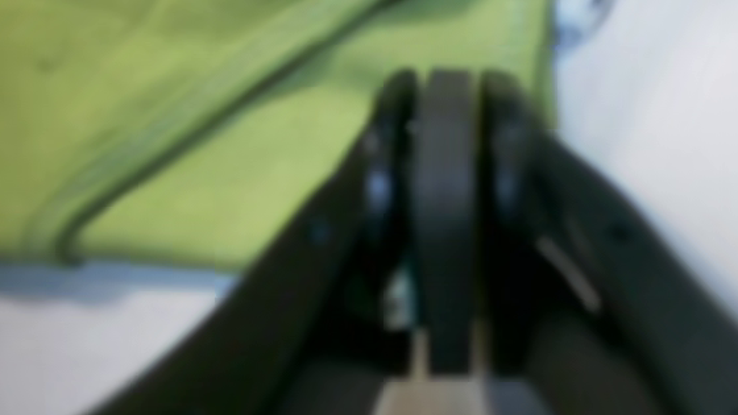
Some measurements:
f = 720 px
> How far does point (165, 298) lie from the point of view of this shot? Tell me briefly.
Around 0.147 meters.
> How far does point (367, 167) lie from the point of view of this shot? Tell me briefly.
Around 0.093 meters.
> How far does point (658, 314) lie from the point of view of this shot? Tell me briefly.
Around 0.066 meters.
